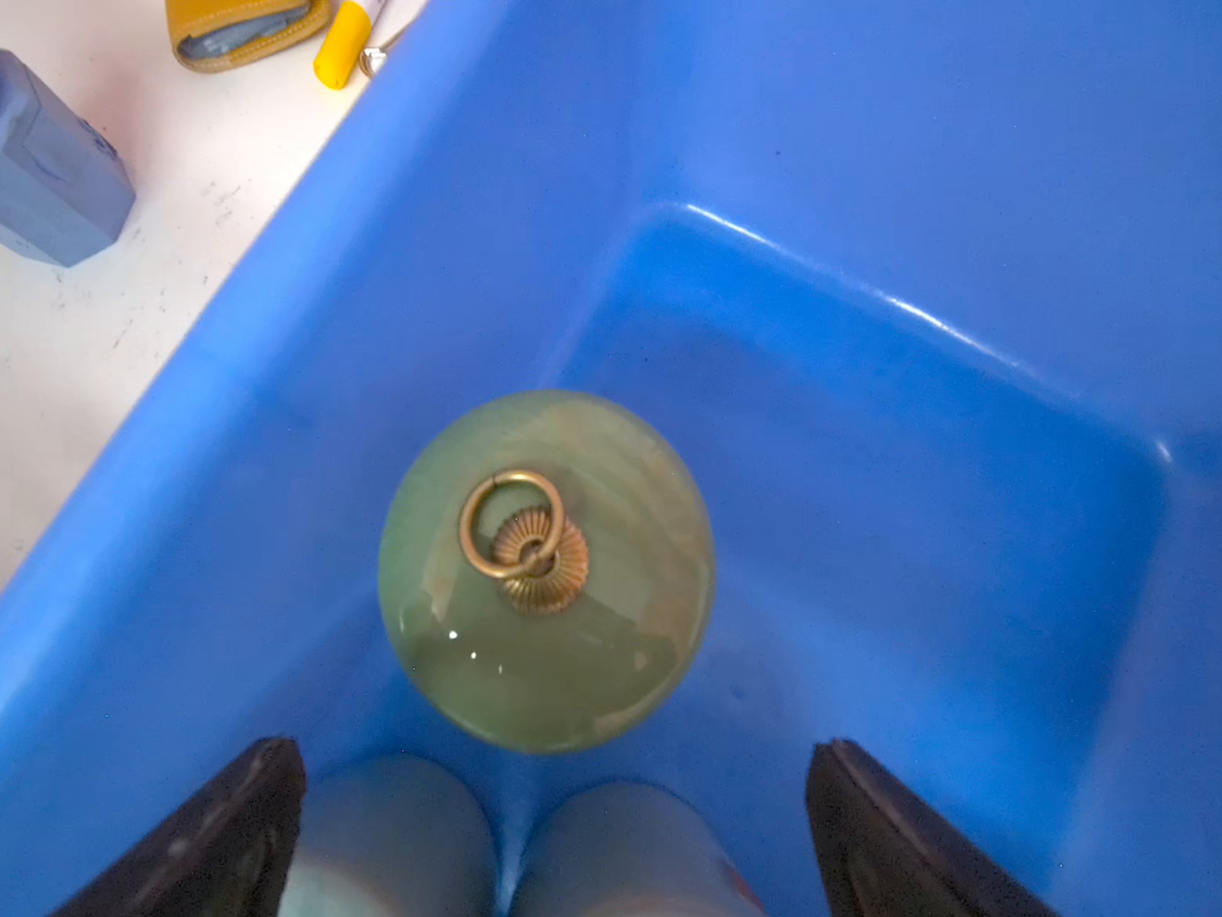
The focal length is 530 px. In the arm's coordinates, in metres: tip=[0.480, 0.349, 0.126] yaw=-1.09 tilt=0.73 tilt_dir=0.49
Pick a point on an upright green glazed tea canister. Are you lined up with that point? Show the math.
Upright green glazed tea canister: pixel (553, 679)
Spot straight below the gripper: (569, 746)
Error right in the picture ≈ -0.003 m
Error up in the picture ≈ 0.013 m
Picture right, in the arm's axes = (cos(yaw), sin(yaw)) = (cos(-1.09), sin(-1.09)) = (0.462, -0.887)
Picture up, in the arm's axes = (-sin(yaw), cos(yaw)) = (0.887, 0.462)
Move = error right × picture right + error up × picture up = -0.003 × (0.462, -0.887) + 0.013 × (0.887, 0.462) = (0.010, 0.009) m
Target = tip + move = (0.480, 0.349) + (0.010, 0.009) = (0.490, 0.358) m
Length of the move = √(0.010² + 0.009²) = 0.013 m
Lined up (within 0.02 m)? 0.013 < 0.02, so yes
